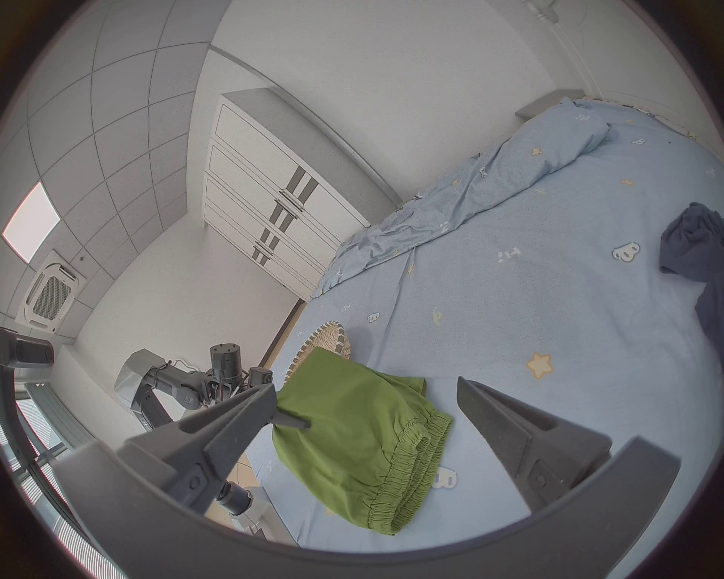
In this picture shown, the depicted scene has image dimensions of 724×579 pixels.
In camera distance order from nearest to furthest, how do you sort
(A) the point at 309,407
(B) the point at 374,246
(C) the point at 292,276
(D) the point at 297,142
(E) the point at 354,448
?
1. (E) the point at 354,448
2. (A) the point at 309,407
3. (B) the point at 374,246
4. (D) the point at 297,142
5. (C) the point at 292,276

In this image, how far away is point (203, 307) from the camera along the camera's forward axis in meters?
2.783

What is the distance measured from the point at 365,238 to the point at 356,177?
0.770 m

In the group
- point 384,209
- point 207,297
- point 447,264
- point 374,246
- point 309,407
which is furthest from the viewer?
point 207,297

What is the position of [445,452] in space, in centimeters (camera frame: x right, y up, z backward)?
(11.8, -22.6, -21.0)

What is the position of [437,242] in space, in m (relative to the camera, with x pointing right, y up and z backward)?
(0.245, 0.153, -0.594)

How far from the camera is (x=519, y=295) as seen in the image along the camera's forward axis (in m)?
0.278

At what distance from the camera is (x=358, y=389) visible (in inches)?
11.59

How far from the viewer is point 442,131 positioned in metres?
1.089

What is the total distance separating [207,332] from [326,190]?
3.114 metres

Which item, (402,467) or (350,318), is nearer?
(402,467)

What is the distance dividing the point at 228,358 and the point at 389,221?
982 mm

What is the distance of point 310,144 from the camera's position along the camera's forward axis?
47.32 inches

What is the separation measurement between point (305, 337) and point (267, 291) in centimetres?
299.4

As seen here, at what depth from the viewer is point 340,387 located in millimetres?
298

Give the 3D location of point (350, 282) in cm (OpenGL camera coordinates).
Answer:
(-5.5, 3.5, -96.6)

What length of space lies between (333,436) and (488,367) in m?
0.253

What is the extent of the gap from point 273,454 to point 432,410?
1.813ft

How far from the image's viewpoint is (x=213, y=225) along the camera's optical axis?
1.985 meters

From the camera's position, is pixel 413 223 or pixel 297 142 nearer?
pixel 413 223

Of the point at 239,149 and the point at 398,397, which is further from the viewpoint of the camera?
the point at 239,149

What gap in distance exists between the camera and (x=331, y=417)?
26.2cm

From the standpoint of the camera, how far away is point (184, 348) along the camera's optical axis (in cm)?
242.8
